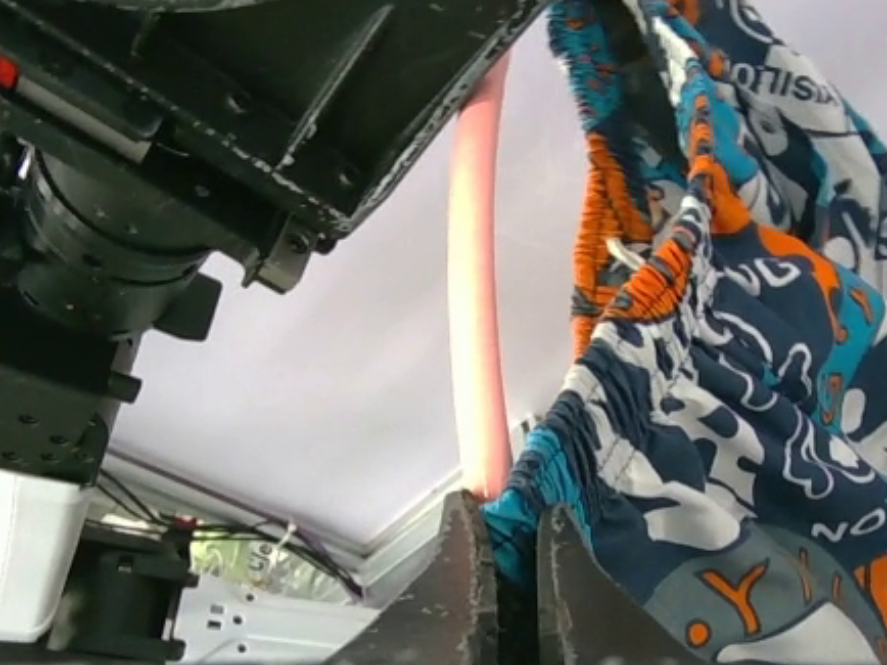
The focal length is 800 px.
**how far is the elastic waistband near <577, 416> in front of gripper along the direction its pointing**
1.4 cm forward.

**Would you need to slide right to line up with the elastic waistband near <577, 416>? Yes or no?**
yes

